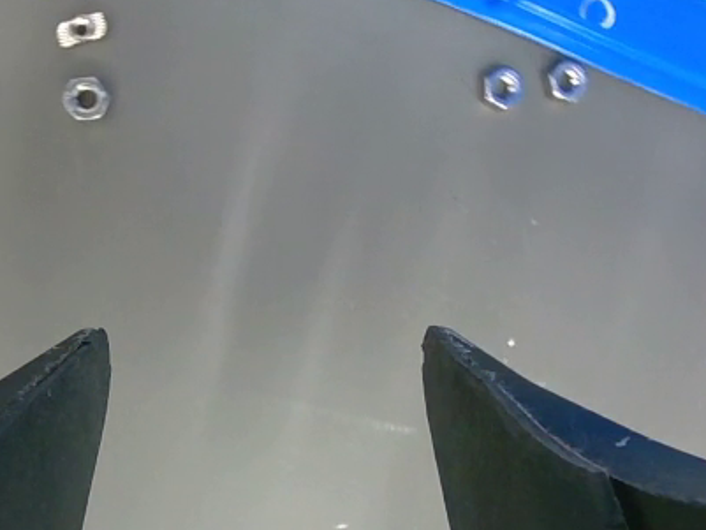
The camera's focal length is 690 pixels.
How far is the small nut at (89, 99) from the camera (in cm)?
21.6
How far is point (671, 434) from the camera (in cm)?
26.9
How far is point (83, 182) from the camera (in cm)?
22.8
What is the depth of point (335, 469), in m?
0.253
